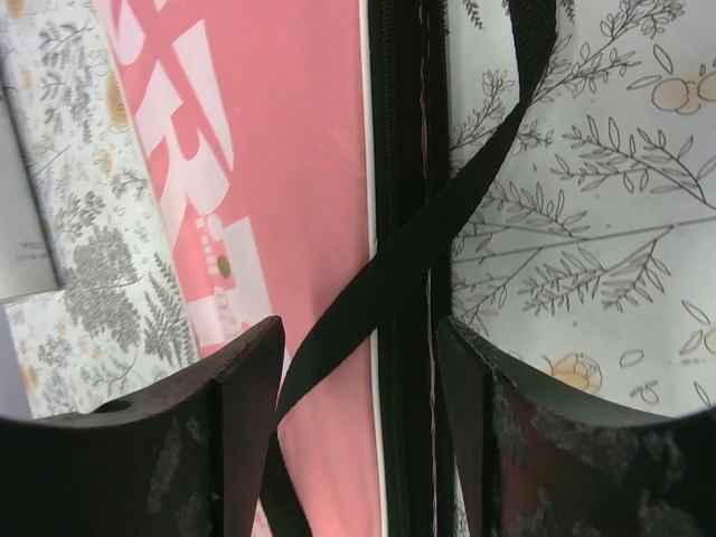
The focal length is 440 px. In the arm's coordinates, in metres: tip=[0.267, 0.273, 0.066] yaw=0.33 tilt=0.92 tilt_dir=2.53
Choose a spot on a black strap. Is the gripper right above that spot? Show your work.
Black strap: pixel (371, 297)
Going straight down, the gripper lands at: (381, 321)
Gap right in the picture ≈ -0.001 m
Gap up in the picture ≈ 0.010 m
Picture right, in the arm's axes = (cos(yaw), sin(yaw)) = (cos(0.33), sin(0.33)) = (0.946, 0.324)
Picture up, in the arm's axes = (-sin(yaw), cos(yaw)) = (-0.324, 0.946)
Move = gap right × picture right + gap up × picture up = -0.001 × (0.946, 0.324) + 0.010 × (-0.324, 0.946) = (-0.004, 0.009) m
Goal = tip + move = (0.267, 0.273) + (-0.004, 0.009) = (0.263, 0.282) m
Distance to move = √((-0.004)² + 0.009²) = 0.010 m
Lined up (within 0.02 m)? 0.010 < 0.02, so yes
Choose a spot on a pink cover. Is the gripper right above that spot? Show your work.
Pink cover: pixel (244, 88)
Going straight down, the gripper lands at: (381, 321)
Gap right in the picture ≈ -0.065 m
Gap up in the picture ≈ 0.089 m
Picture right, in the arm's axes = (cos(yaw), sin(yaw)) = (cos(0.33), sin(0.33)) = (0.946, 0.324)
Picture up, in the arm's axes = (-sin(yaw), cos(yaw)) = (-0.324, 0.946)
Move = gap right × picture right + gap up × picture up = -0.065 × (0.946, 0.324) + 0.089 × (-0.324, 0.946) = (-0.090, 0.063) m
Goal = tip + move = (0.267, 0.273) + (-0.090, 0.063) = (0.177, 0.336) m
Distance to move = √((-0.090)² + 0.063²) = 0.110 m
Lined up (within 0.02 m)? 0.110 ≥ 0.02, so no
